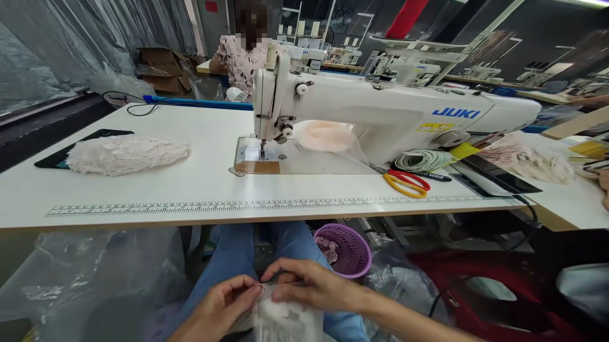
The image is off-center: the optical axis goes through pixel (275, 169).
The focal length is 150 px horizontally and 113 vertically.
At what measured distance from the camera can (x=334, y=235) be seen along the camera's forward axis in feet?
2.950

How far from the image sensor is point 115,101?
1501mm

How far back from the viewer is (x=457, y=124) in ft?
0.943

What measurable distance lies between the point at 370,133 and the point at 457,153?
0.663 ft

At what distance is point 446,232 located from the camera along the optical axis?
40.92 inches

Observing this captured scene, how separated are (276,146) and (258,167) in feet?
0.366

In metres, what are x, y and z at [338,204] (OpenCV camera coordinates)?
(0.122, 0.091, 0.289)

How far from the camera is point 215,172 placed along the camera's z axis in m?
0.315

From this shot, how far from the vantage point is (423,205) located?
0.318 metres

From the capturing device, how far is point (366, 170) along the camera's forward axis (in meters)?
0.375

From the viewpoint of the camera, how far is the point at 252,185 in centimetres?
29.9

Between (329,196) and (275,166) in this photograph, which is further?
(275,166)

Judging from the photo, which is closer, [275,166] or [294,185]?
[294,185]

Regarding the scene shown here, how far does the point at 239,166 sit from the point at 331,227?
82.2cm

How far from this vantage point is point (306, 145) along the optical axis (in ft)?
1.365

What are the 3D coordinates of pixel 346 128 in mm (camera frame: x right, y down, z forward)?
(221, -169, 463)

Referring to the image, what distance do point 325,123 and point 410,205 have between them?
349 mm

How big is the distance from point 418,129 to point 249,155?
359 millimetres

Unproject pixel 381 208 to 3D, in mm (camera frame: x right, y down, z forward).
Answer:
(210, 105, 295)

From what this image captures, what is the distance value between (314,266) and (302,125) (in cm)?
43.2
